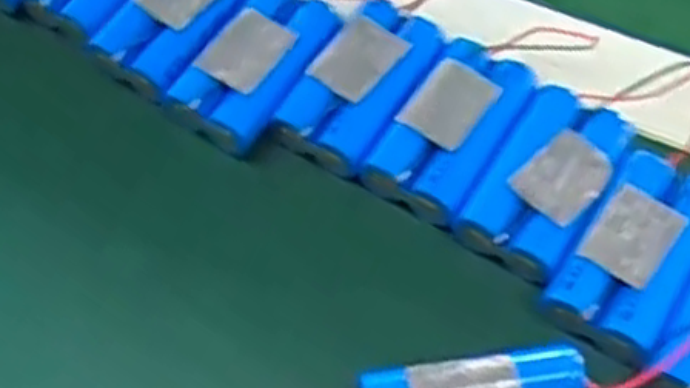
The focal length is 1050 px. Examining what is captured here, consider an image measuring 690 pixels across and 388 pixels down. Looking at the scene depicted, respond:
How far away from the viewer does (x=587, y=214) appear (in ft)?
1.113

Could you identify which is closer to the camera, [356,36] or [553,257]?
[553,257]

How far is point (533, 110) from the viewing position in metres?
0.362

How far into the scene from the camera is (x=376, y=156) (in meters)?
0.348

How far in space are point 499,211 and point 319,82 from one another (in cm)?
7.7

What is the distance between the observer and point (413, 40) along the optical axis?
1.224 feet

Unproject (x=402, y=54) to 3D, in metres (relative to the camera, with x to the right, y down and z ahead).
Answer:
(0.020, -0.049, 0.366)

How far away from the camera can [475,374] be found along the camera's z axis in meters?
0.307

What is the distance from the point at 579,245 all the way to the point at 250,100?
4.69 inches

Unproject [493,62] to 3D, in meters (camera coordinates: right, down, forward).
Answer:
(0.053, -0.047, 0.373)

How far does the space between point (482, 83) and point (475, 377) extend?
10.5 centimetres

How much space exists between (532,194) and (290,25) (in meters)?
0.105

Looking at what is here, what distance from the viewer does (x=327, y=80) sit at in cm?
36.1

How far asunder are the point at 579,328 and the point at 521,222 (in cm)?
3.8

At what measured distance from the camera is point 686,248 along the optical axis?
0.333 meters

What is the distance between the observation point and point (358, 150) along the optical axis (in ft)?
1.152

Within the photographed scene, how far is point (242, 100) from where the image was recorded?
1.173 ft

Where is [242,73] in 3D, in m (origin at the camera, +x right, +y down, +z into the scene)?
(-0.035, -0.042, 0.359)

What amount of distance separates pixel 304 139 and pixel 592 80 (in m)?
0.120
